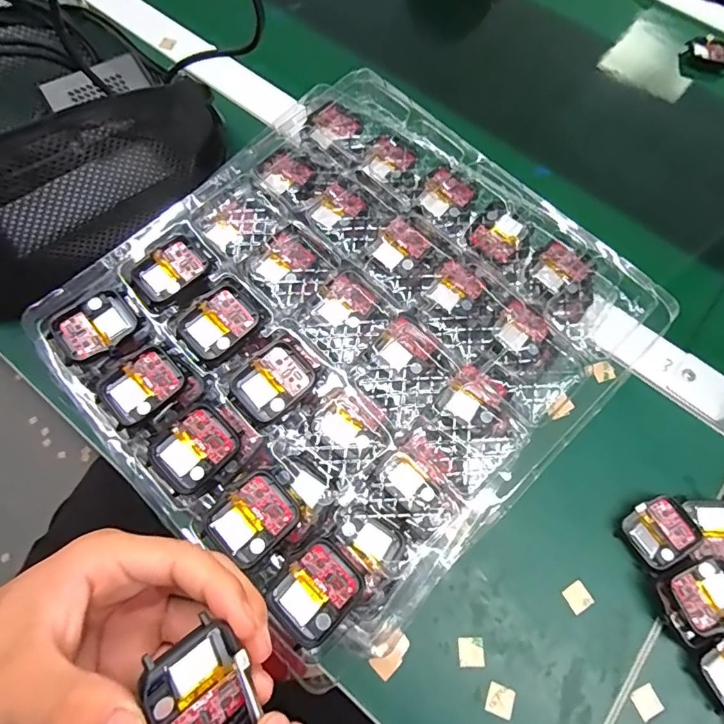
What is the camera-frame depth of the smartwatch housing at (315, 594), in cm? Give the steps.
Opposite edges: (346, 562), (282, 626)
Physical span across the line of sight ≈ 4.6 cm
Span in pixels = sqrt((346 - 282)^2 + (626 - 562)^2) = 91 px
Focal length ≈ 470 px
Distance = focal length * physical span / span in pixels = 470 * 4.6 / 91 = 23.8 cm
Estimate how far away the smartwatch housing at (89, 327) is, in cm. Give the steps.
Opposite edges: (59, 347), (129, 306)
Physical span across the line of sight ≈ 4.9 cm
Span in pixels = sqrt((129 - 59)^2 + (347 - 306)^2) = 81 px
Distance = focal length * physical span / span in pixels = 470 * 4.9 / 81 = 28.4 cm
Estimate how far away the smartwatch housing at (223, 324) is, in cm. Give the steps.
Opposite edges: (190, 349), (243, 299)
Physical span across the line of sight ≈ 4.4 cm
Span in pixels = sqrt((243 - 190)^2 + (349 - 299)^2) = 73 px
Distance = focal length * physical span / span in pixels = 470 * 4.4 / 73 = 28.3 cm
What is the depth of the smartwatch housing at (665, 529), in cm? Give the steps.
Opposite edges: (638, 504), (682, 559)
Physical span across the line of sight ≈ 4.7 cm
Span in pixels = sqrt((682 - 638)^2 + (559 - 504)^2) = 70 px
Distance = focal length * physical span / span in pixels = 470 * 4.7 / 70 = 31.6 cm
